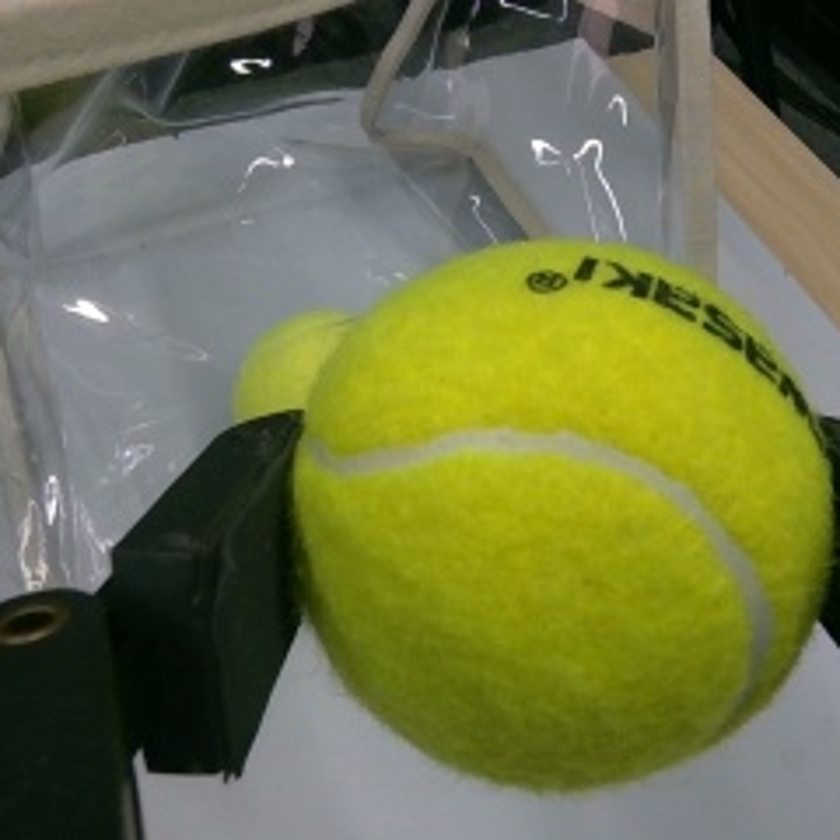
To fit around the tennis ball @ column 565, row 474, the fingers should spread 5.7 cm.
The distance between the lens and the tennis ball @ column 565, row 474 is 7.0 cm.
